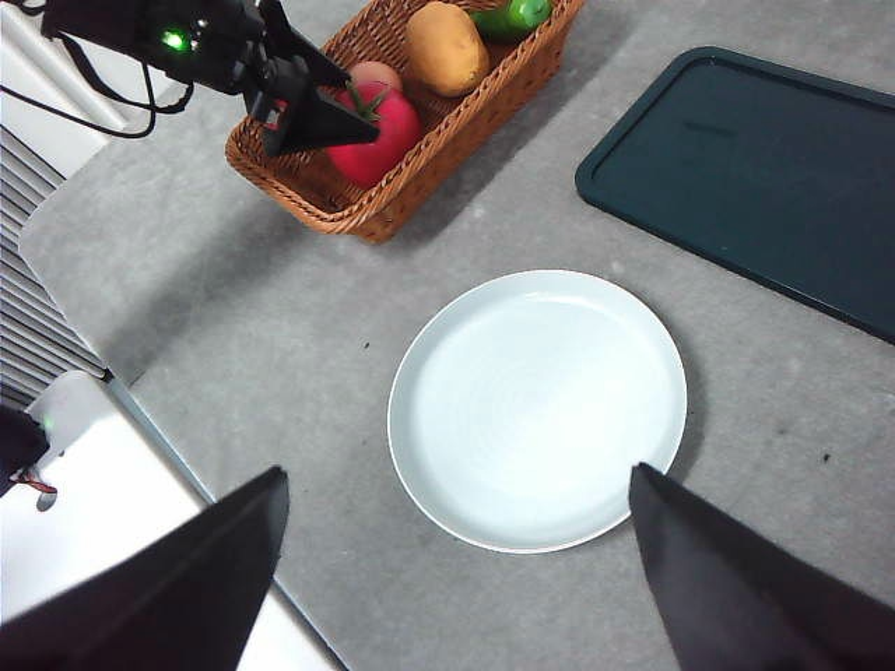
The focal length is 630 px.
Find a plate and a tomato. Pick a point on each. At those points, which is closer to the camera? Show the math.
Plate: at (541, 385), depth ≈ 40.1 cm
Tomato: at (365, 164), depth ≈ 48.5 cm
Comparison: 40.1 < 48.5
Closer: plate
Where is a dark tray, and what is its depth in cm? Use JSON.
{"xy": [753, 161], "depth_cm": 43.0}
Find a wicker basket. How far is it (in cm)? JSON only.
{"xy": [353, 45], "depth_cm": 56.8}
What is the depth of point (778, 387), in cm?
35.6
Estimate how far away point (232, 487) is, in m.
0.445
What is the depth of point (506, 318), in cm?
43.2
